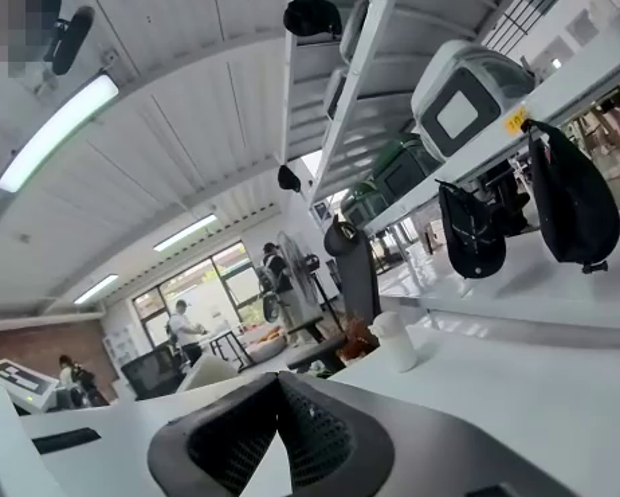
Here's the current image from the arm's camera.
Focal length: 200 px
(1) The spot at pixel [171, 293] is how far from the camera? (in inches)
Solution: 140.2 in
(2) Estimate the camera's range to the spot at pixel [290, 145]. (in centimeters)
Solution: 145.7 cm
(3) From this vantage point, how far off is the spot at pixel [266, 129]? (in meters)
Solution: 2.572 m
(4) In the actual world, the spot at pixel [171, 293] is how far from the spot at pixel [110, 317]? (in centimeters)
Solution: 173.5 cm
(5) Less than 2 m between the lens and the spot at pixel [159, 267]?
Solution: no
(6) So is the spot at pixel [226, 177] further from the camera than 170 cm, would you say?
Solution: yes
